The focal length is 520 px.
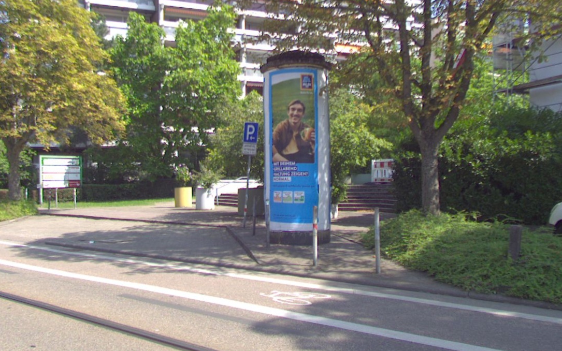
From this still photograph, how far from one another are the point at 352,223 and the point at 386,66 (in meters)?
6.04

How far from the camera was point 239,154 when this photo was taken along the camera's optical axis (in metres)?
16.6

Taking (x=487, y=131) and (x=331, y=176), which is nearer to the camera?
(x=331, y=176)

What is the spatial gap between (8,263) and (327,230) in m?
6.69

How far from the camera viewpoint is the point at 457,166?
47.3 ft

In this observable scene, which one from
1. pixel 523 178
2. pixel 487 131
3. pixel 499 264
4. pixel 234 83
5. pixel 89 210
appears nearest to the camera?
pixel 499 264

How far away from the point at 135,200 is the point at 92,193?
8.98 feet

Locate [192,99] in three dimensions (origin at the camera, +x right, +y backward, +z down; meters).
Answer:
(-5.18, -29.92, -4.34)

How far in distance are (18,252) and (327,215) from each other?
7.29 metres

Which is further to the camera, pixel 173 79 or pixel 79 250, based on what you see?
pixel 173 79

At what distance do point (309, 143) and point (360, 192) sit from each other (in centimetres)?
1155

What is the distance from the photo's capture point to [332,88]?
37.5 ft

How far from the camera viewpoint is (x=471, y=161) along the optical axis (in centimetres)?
1422

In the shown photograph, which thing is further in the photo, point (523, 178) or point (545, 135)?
point (545, 135)

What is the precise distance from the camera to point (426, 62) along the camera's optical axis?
36.2 ft

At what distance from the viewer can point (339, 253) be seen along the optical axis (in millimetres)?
10319

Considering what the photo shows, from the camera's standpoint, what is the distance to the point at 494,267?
729cm

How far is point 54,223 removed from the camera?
19.5 metres

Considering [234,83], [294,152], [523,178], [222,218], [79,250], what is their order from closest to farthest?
1. [294,152]
2. [79,250]
3. [523,178]
4. [222,218]
5. [234,83]

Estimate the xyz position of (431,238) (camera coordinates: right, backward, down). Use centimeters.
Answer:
(258, -917, 107)

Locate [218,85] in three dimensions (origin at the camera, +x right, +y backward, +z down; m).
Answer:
(-3.78, -31.05, -5.30)

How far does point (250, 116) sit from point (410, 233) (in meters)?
7.90

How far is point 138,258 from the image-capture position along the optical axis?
11.0 meters
